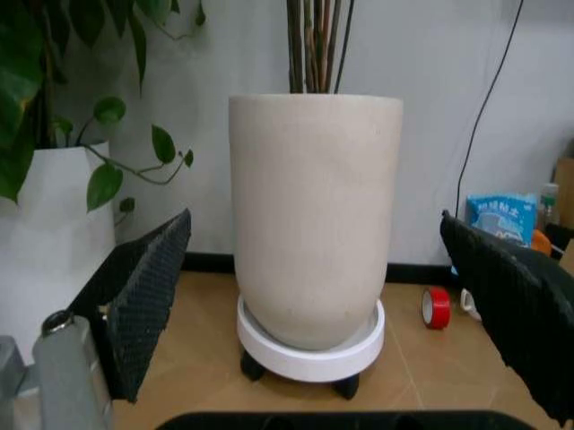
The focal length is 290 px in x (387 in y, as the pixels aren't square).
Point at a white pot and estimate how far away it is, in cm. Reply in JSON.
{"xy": [314, 157], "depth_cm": 53.8}
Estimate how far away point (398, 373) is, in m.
0.74
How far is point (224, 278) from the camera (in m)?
1.15
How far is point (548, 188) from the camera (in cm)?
96.5
